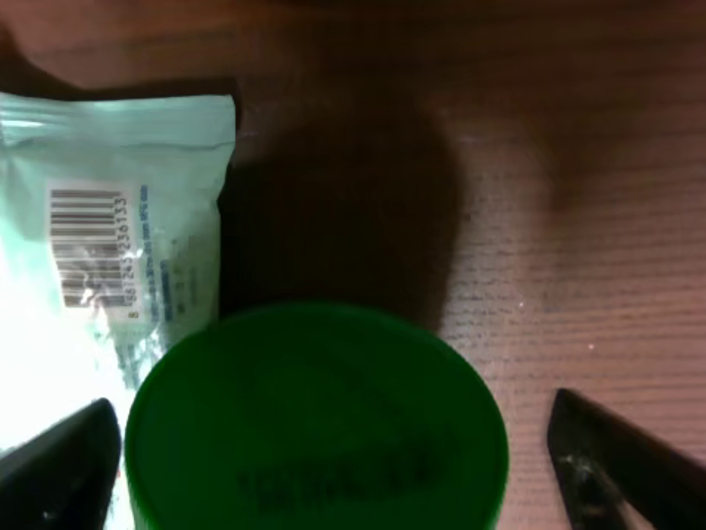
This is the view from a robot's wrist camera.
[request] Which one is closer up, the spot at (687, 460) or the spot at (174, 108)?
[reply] spot at (687, 460)
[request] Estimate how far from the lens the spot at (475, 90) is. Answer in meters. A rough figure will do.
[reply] 0.09
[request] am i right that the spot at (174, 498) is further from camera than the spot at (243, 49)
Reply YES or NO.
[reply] NO
